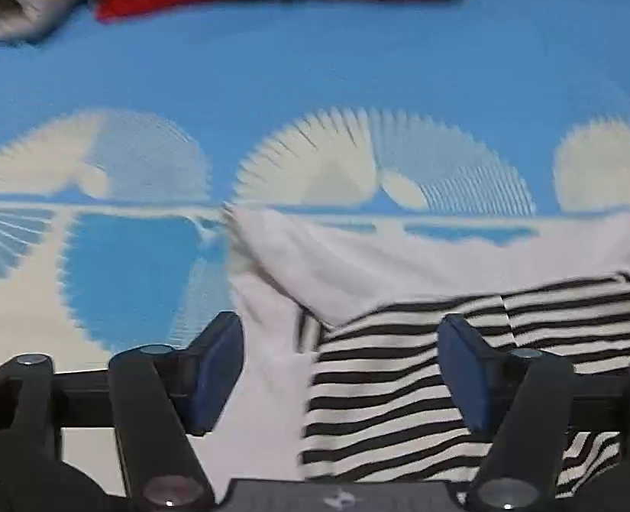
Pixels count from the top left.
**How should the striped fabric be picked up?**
Gently pinch a fold or edge.

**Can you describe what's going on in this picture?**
A dark two-fingered gripper is reaching over a piece of white fabric with a black-striped section. The fabric lies on a blue and cream surface patterned with fan-like shapes. Part of something red and dark shows at the top edge.

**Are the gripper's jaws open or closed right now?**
The gripper is open, with a wide gap between its two fingers.

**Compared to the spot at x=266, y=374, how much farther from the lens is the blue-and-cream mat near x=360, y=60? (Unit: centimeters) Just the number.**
27.7

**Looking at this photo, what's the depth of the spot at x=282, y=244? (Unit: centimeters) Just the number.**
41.9

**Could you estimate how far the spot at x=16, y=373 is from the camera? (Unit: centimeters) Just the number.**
8.9

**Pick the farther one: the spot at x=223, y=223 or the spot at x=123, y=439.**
spot at x=223, y=223

